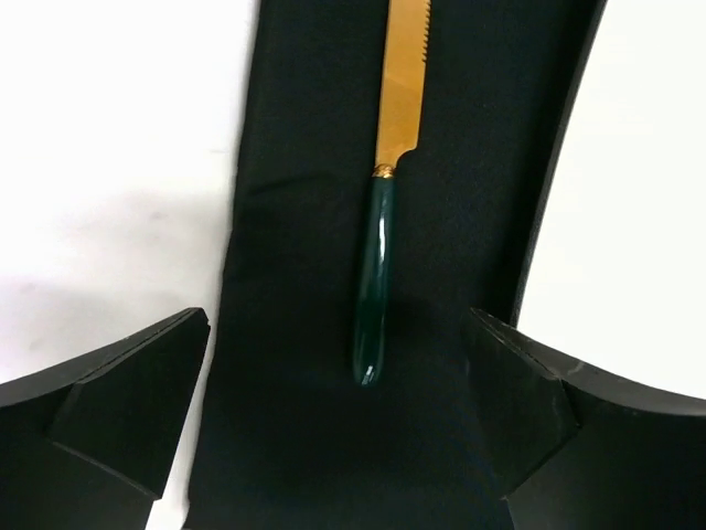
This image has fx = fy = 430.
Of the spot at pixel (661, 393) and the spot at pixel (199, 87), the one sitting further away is the spot at pixel (199, 87).
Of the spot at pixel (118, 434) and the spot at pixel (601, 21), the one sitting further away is the spot at pixel (601, 21).
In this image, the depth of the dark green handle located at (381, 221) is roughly 16.8 centimetres.
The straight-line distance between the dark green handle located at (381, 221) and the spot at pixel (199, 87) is 9.4 centimetres.
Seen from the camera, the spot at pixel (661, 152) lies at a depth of 16.7 centimetres.
